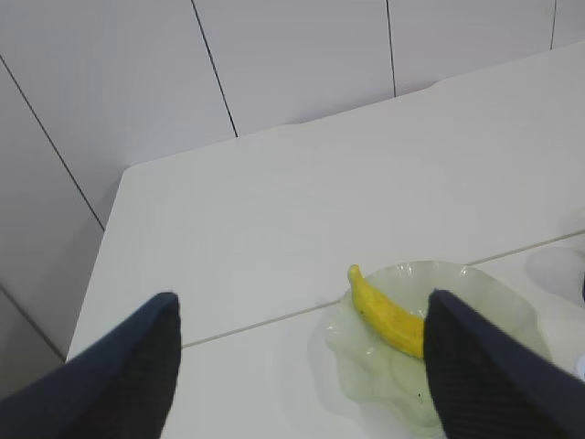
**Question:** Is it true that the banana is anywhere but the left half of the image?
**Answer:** yes

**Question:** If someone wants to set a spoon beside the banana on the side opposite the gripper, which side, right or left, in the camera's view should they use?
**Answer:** right

